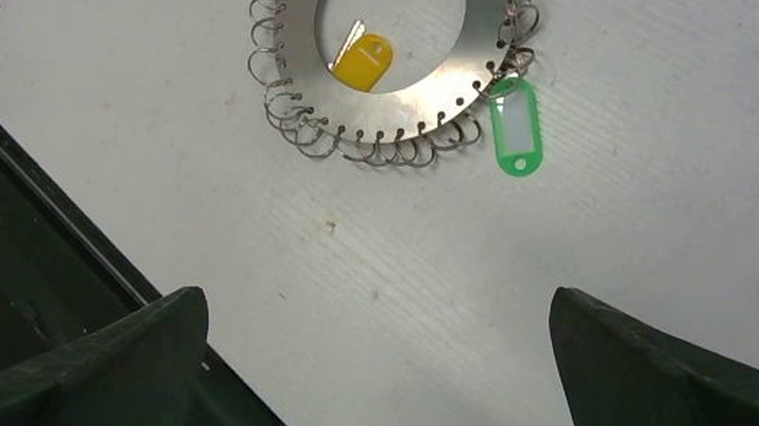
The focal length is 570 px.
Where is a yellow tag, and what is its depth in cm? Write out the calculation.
Position in the image: (364, 64)
Endpoints: (347, 84), (383, 40)
Size in pixels = √((383 − 347)² + (84 − 40)²) = 57 px
Physical size ≈ 3.1 cm
Depth = focal length × physical size ÷ size in pixels = 570 × 3.1 ÷ 57 = 31.0 cm
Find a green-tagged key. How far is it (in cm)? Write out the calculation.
Position in the image: (514, 115)
Endpoints: (509, 78), (522, 175)
Size in pixels = √((522 − 509)² + (175 − 78)²) = 98 px
Physical size ≈ 4.9 cm
Depth = focal length × physical size ÷ size in pixels = 570 × 4.9 ÷ 98 = 28.5 cm
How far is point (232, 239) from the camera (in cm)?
33.9
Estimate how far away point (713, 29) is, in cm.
25.3
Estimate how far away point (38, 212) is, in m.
0.40
